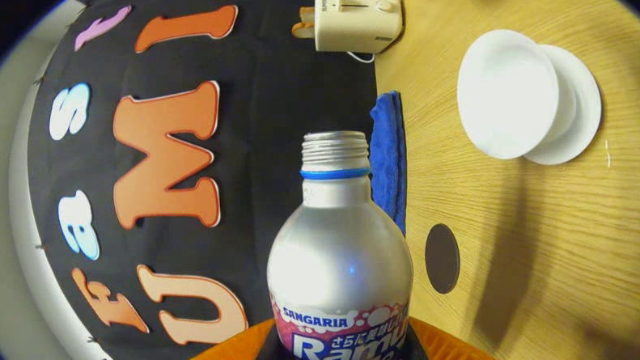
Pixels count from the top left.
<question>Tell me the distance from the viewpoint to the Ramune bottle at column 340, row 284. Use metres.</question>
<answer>It's roughly 0.082 metres from the lens.</answer>
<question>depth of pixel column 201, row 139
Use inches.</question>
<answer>About 21.1 inches.</answer>
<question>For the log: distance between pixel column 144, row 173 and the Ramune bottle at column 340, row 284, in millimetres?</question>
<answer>About 600 millimetres.</answer>
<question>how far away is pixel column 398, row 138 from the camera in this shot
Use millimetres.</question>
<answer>Looks like 432 millimetres.</answer>
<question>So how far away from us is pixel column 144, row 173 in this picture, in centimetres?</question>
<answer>Somewhere near 50.7 centimetres.</answer>
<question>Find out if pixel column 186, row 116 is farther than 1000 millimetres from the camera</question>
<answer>No</answer>
